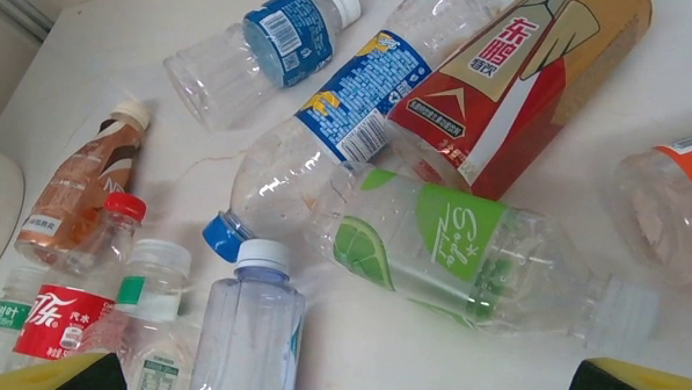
- Should a rope on the brown bottle @ (65, 215) be pulled rightwards to centre it in the frame?
- Yes.
- If the robot turned its wrist camera as little as possible so that the brown bottle @ (65, 215) just slipped out of view, would it turn right or left?
- Right.
